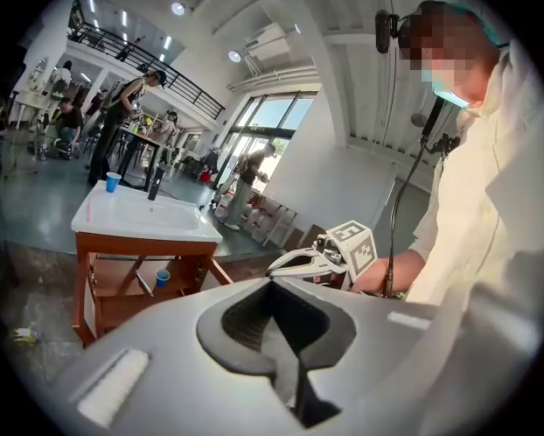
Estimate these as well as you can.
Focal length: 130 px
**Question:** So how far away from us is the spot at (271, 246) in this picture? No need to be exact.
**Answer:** 236 cm.

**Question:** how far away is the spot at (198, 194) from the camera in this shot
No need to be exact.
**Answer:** 305 cm.

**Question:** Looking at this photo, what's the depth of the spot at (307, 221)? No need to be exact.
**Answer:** 247 cm.

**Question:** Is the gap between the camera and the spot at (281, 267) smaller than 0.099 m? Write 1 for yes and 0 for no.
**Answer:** 0

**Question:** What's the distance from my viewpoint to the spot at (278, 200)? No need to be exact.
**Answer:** 281 cm.

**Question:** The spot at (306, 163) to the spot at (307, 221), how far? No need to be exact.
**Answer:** 124 cm.

